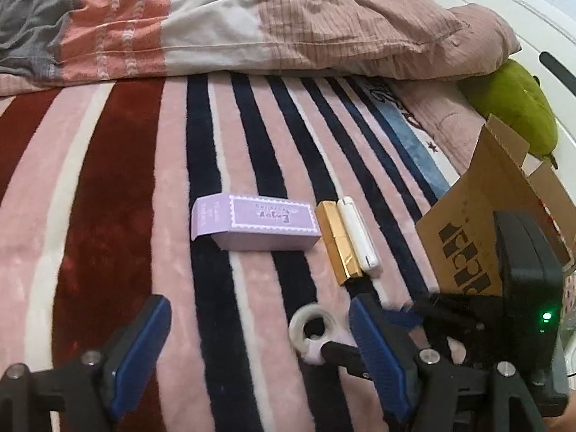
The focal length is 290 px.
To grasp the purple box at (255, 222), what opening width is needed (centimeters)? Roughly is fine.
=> Best guess: 5 cm.
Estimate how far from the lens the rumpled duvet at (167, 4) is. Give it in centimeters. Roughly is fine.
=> Looks like 33 cm.
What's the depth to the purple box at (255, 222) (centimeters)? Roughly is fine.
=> Close to 23 cm.
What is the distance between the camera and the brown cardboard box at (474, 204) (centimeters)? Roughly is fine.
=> Maybe 24 cm.
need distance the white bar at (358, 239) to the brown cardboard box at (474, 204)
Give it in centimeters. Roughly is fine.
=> Estimated: 14 cm.
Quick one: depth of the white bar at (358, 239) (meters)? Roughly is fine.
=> Approximately 0.26 m.
